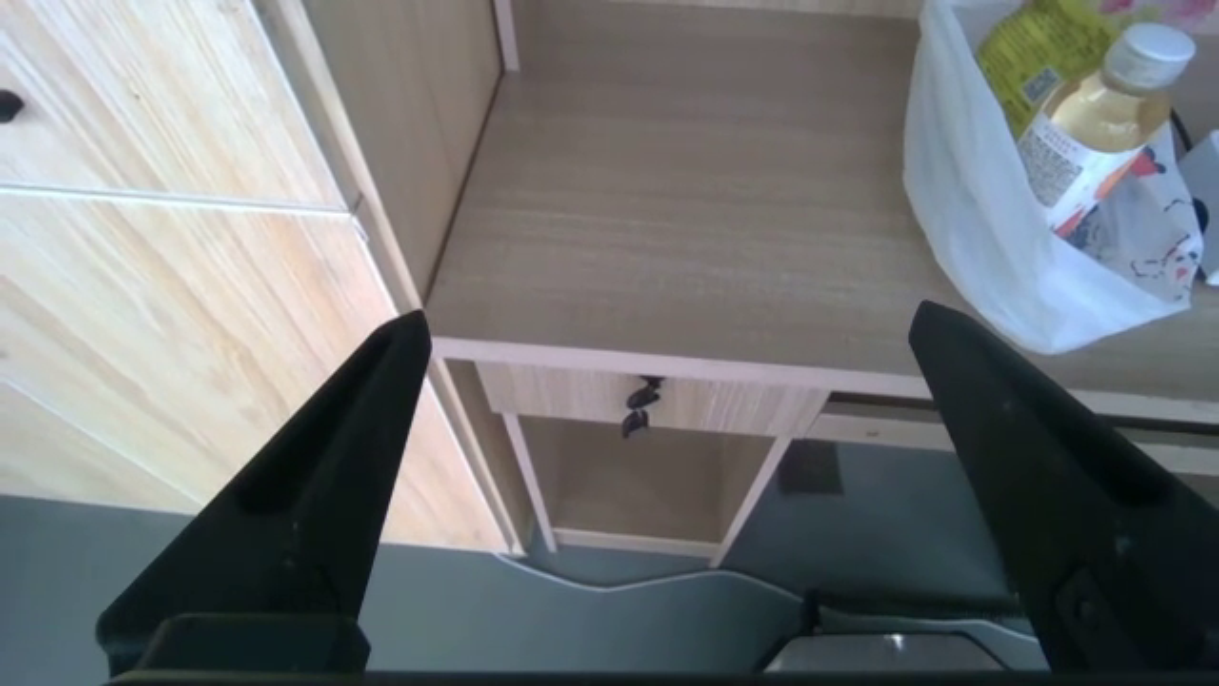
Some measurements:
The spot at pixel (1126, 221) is 4.7 centimetres above the work surface.
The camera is 38.4 centimetres above the work surface.
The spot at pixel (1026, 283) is 7.2 centimetres above the work surface.
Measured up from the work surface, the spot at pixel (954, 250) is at 5.0 centimetres.
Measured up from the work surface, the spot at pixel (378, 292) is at 3.2 centimetres.
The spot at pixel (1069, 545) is 29.9 centimetres above the work surface.
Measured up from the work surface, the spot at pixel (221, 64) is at 20.3 centimetres.
